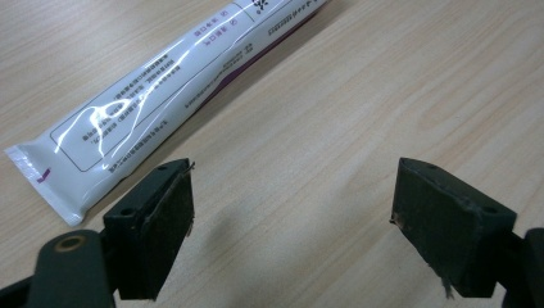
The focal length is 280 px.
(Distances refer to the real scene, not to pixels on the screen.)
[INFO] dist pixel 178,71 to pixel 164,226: 8 cm
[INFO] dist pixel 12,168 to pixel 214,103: 11 cm
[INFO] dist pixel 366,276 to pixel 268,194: 5 cm
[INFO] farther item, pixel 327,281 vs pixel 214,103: Pixel 214,103
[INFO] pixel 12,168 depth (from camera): 14 cm
